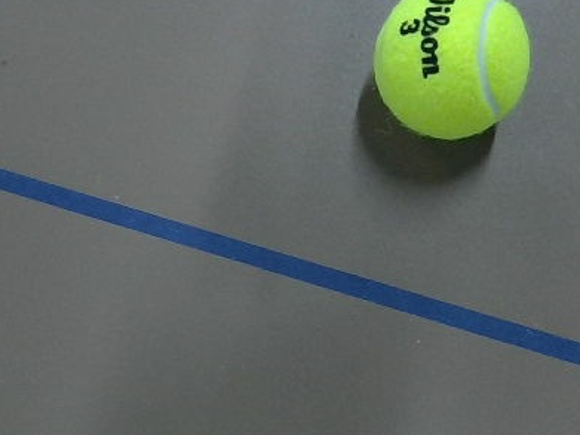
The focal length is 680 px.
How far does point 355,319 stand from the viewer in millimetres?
327

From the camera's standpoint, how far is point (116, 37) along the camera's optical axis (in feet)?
1.160

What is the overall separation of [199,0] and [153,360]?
18.2 centimetres

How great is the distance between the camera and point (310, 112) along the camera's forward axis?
342mm

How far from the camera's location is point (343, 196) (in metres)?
0.335

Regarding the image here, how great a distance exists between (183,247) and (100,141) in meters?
0.068

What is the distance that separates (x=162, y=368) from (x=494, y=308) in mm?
161

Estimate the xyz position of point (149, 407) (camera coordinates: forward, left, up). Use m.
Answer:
(0.327, 0.067, -0.090)

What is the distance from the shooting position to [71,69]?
1.157 feet

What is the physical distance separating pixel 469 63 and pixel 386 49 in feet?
0.125

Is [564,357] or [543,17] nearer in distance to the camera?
[564,357]

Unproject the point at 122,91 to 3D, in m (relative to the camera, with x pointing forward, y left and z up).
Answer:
(0.349, 0.085, 0.064)

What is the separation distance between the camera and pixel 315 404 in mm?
322

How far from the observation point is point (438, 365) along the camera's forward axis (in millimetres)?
321

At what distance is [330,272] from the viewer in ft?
1.084

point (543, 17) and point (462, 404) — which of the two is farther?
point (543, 17)

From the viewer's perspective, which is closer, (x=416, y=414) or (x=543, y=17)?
(x=416, y=414)

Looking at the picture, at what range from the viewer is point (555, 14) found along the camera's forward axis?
0.342 metres

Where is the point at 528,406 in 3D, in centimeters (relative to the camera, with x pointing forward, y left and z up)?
(31.6, -11.2, -8.8)

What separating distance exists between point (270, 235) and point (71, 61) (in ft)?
0.446

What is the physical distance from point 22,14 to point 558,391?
12.82 inches
